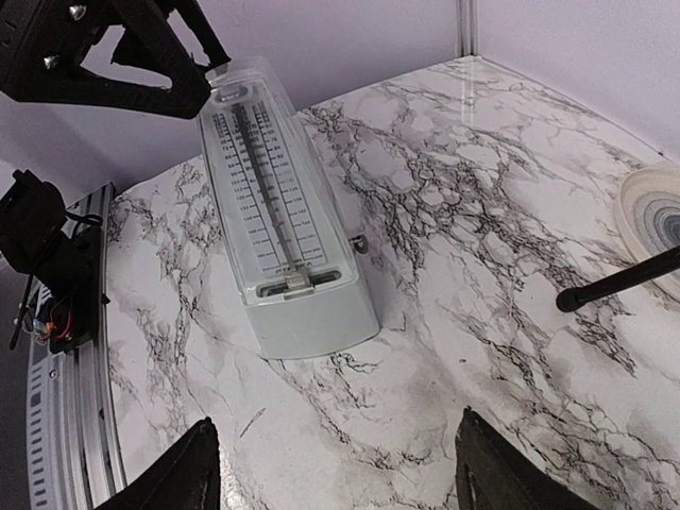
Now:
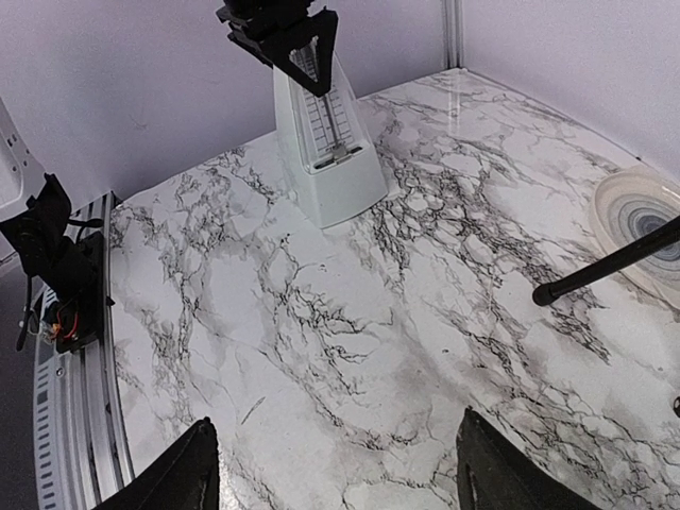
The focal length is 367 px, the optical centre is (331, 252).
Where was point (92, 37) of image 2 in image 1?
hidden
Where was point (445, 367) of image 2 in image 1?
[462, 378]
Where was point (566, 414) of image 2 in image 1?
[590, 432]
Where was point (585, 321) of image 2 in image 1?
[611, 329]
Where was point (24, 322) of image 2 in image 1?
[19, 320]
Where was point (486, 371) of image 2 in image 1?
[506, 383]
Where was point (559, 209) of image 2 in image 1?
[582, 206]
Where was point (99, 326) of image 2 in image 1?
[93, 326]
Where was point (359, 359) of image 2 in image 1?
[369, 369]
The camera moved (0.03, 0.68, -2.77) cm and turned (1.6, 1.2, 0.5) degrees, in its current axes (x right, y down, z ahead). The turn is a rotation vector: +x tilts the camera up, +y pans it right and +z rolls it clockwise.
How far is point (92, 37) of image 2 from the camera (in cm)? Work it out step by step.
In image 1: hidden, so can't triangulate
Estimated depth ≈ 40.1 cm
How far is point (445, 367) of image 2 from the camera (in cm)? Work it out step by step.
In image 1: (462, 378)
Lens distortion: too large to triangulate
Estimated depth ≈ 26.6 cm
